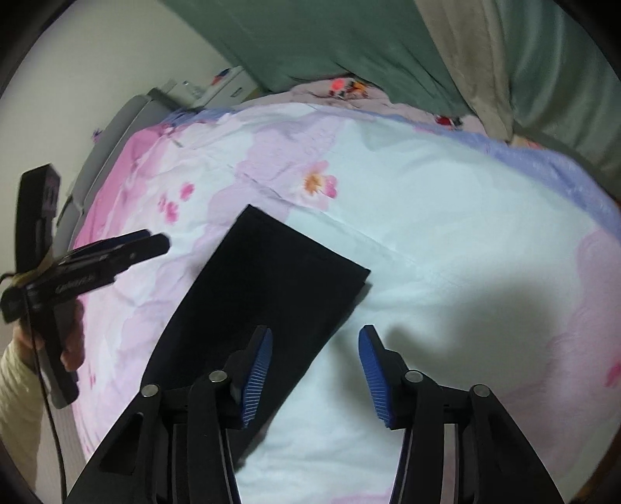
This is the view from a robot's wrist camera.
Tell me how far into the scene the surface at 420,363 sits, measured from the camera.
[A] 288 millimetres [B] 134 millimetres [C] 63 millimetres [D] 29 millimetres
B
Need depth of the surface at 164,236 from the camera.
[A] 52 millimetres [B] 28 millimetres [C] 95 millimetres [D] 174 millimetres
D
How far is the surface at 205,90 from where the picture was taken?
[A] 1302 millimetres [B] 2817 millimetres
A
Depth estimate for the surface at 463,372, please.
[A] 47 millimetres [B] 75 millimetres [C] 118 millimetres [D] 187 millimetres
C
